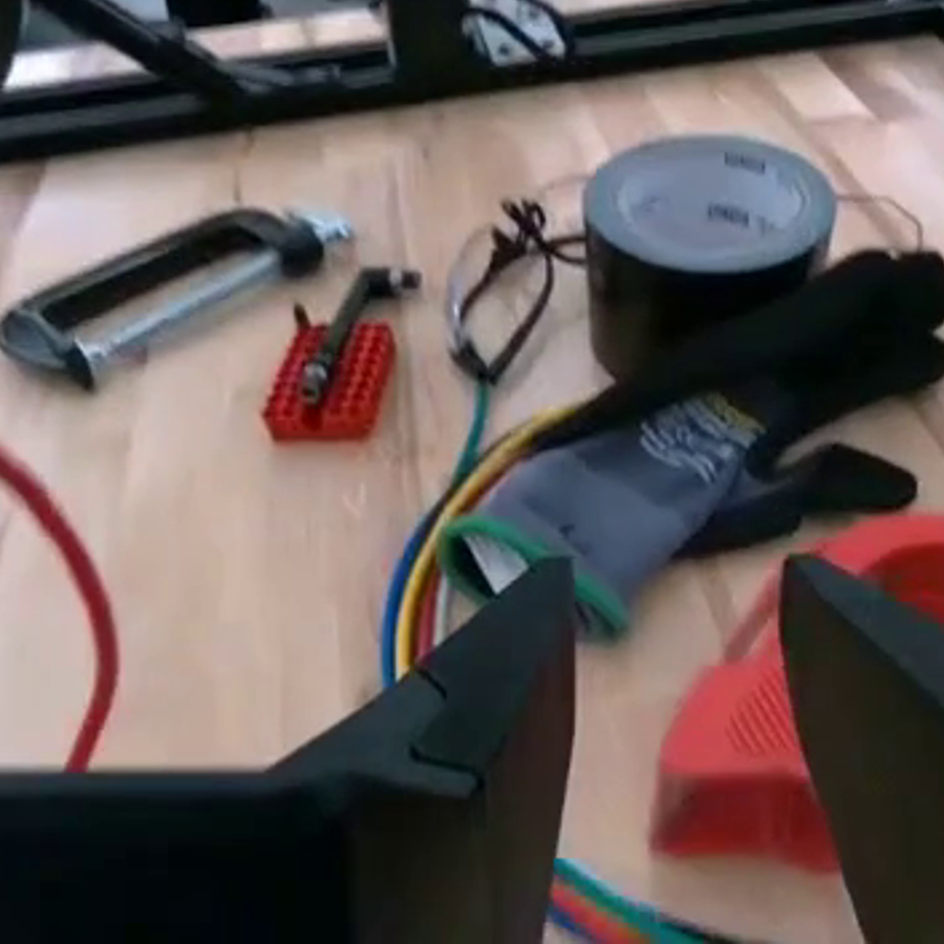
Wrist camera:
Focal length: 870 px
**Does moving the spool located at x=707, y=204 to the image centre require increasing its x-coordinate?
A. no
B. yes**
A. no

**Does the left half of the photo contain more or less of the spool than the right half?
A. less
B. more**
A. less

